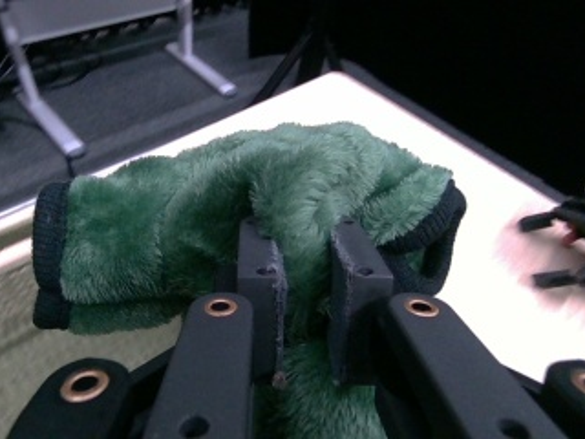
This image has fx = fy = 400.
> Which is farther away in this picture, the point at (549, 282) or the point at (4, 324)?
The point at (549, 282)
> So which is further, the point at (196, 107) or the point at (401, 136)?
The point at (196, 107)
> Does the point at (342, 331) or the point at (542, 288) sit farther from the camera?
The point at (542, 288)
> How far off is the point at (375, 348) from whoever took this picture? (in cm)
7.9 cm
